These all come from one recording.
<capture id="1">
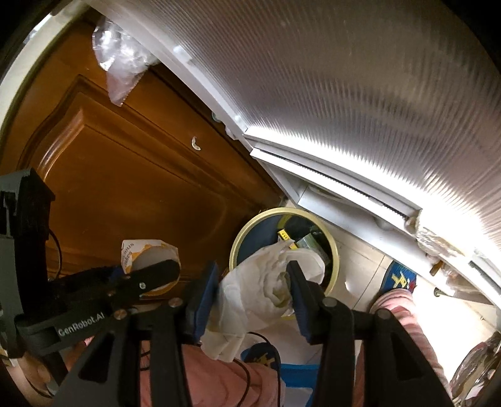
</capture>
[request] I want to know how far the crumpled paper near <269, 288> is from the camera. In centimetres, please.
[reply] Roughly 8.9 cm.
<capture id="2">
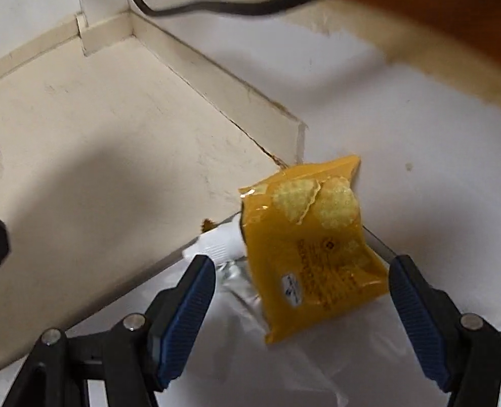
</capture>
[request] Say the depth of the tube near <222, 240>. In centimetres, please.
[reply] Roughly 16.8 cm.
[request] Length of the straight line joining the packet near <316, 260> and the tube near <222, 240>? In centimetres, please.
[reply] Roughly 5.7 cm.
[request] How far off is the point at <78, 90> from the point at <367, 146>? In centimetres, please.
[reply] Roughly 33.9 cm.
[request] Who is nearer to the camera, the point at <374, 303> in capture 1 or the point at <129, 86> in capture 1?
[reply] The point at <129, 86> in capture 1.
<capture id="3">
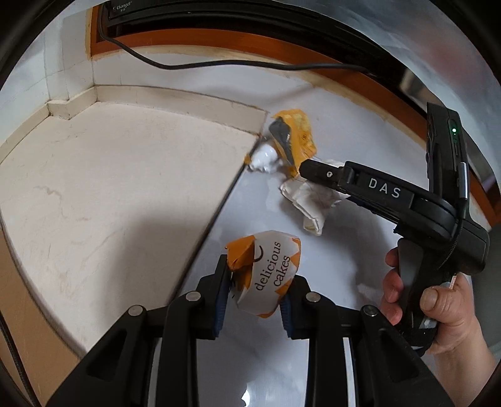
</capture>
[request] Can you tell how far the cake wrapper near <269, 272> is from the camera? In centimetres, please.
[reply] Roughly 8.2 cm.
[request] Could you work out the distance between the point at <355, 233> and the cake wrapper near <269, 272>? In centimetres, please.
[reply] Roughly 16.6 cm.
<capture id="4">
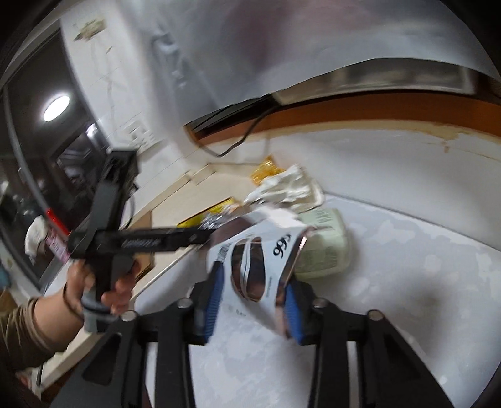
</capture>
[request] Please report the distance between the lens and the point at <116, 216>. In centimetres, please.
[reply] Roughly 15.2 cm.
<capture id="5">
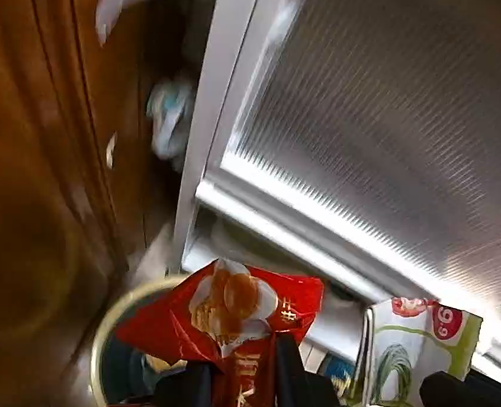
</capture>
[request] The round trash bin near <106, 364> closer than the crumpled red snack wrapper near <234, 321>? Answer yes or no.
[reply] No.
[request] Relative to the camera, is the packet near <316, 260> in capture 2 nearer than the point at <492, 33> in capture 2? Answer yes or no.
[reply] No.
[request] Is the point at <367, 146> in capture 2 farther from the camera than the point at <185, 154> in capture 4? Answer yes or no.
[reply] No.
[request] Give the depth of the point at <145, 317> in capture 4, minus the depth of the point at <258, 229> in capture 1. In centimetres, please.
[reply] -38.8 cm.
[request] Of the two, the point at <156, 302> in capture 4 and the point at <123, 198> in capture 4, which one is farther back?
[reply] The point at <156, 302> in capture 4.
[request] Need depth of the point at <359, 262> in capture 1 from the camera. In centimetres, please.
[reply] Roughly 48.8 cm.
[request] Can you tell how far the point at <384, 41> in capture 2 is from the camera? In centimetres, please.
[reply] Roughly 10.5 cm.
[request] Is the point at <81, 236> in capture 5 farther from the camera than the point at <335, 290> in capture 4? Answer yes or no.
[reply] Yes.
